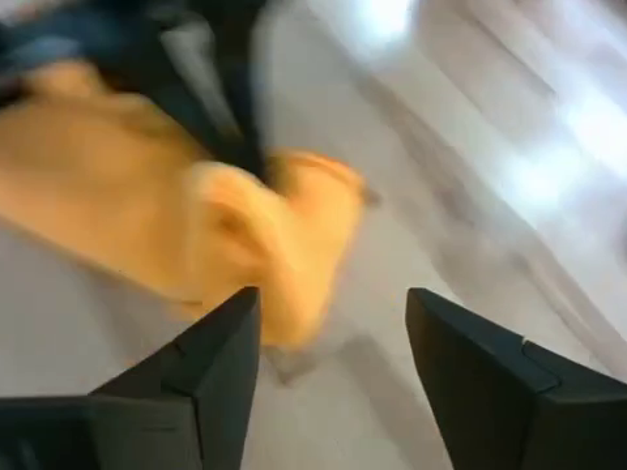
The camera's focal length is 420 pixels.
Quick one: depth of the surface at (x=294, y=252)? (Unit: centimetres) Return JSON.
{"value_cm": 16.6}

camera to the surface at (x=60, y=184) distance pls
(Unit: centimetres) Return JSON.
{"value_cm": 17.3}

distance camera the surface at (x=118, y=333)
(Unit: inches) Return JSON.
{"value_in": 6.4}

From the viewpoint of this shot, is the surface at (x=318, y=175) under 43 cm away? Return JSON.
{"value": true}

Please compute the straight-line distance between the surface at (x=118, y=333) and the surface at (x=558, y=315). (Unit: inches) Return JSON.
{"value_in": 7.6}

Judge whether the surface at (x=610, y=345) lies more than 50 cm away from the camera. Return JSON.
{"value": false}

